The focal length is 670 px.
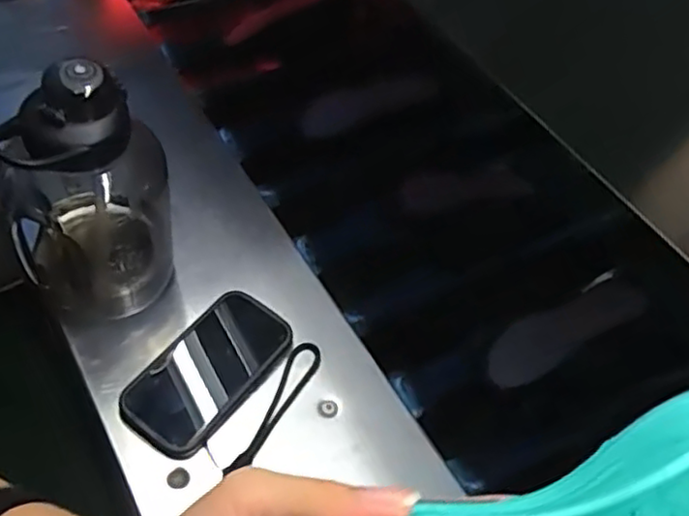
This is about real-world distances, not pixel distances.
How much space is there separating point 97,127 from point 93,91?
25 millimetres

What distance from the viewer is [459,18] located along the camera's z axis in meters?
0.667

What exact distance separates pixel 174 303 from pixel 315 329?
135 mm

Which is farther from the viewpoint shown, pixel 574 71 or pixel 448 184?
pixel 448 184

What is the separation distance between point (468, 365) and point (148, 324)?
12.25 inches

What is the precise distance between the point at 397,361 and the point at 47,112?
1.310 ft

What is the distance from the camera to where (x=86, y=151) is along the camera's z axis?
453 millimetres

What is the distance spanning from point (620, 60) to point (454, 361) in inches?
12.88

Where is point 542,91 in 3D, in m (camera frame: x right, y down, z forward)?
(0.199, -0.168, 0.703)

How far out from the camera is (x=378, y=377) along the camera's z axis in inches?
23.85

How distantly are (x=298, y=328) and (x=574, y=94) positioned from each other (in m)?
0.362

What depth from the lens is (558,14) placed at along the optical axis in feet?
2.140

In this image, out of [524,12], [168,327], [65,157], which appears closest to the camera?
[65,157]

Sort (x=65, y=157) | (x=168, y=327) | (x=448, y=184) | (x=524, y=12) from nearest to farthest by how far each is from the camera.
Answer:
(x=65, y=157), (x=168, y=327), (x=524, y=12), (x=448, y=184)

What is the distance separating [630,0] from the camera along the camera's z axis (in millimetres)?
634

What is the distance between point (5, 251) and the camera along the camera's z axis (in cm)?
120.2

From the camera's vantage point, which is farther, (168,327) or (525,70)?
(525,70)

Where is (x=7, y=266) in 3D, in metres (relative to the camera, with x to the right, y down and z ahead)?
(-0.640, 0.016, 1.225)

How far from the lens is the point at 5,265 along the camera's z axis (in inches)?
48.15

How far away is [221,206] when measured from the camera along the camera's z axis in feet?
2.337

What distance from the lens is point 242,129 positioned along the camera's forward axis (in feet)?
2.695

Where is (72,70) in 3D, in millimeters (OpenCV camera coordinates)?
(-187, -129, 451)
